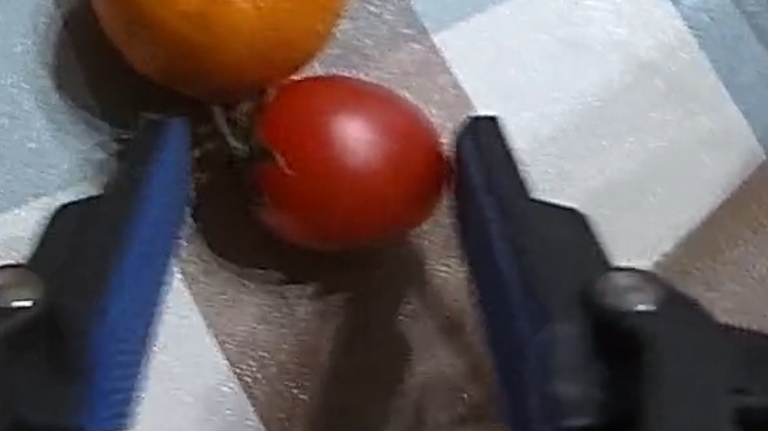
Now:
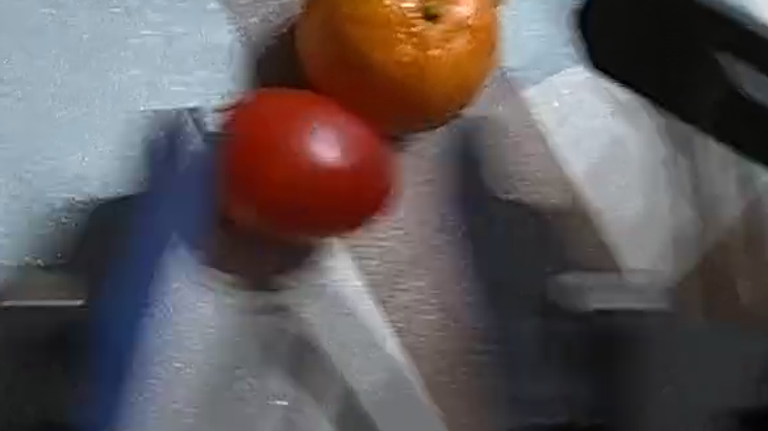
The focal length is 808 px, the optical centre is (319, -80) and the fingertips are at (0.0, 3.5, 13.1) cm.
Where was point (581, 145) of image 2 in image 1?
[514, 103]
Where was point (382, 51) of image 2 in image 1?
out of view
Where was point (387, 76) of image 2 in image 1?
[167, 28]
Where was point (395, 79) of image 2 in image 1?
[176, 31]
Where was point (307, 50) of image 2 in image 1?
out of view
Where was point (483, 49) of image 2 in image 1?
out of view
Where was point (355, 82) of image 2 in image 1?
[140, 40]
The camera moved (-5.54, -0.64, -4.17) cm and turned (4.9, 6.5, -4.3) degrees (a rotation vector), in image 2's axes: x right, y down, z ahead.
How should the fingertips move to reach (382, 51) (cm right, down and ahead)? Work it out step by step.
Same point in image 1: out of view, so can't triangulate
Depth ≈ 16.7 cm
Right of the camera = (x - centre x) × depth / focal length = (382 - 319) × 16.7 / 808 = 1.3 cm
Down from the camera = (y - centre y) × depth / focal length = (51 - (-80)) × 16.7 / 808 = 2.7 cm
From the fingertips = (right, down, depth) - fingertips = (1.3, 2.7, 16.7) - (0.0, 3.5, 13.1) = (1.3, -0.8, 3.6) cm
Would closing now pinch that exact spot? no
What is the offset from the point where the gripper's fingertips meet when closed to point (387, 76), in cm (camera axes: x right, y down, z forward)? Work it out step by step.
Same point in image 1: (167, 28)
Lens distortion: small
Corrected for the turn = (167, 28) rotated by (-4.9, -6.5, 4.3) degrees = (56, 88)
Parallax in x = 56 - 387 = -331 px
Pixels from centre = 56 - 319 = -263 px
Depth = (focal length × move right - pixels from centre × move ahead) / parallax = (808 × (-5.54) - (-263) × (-4.17)) / (-331) = (-4476.32 - 1096.71) / (-331) = -5573.03 / (-331) = 16.8 cm
Right of the camera = (x - centre x) × depth / focal length = (387 - 319) × 16.8 / 808 = 1.4 cm
Down from the camera = (y - centre y) × depth / focal length = (76 - (-80)) × 16.8 / 808 = 3.2 cm
From the fingertips = (right, down, depth) - fingertips = (1.4, 3.2, 16.8) - (0.0, 3.5, 13.1) = (1.4, -0.3, 3.7) cm
Would closing now pinch that exact spot? no
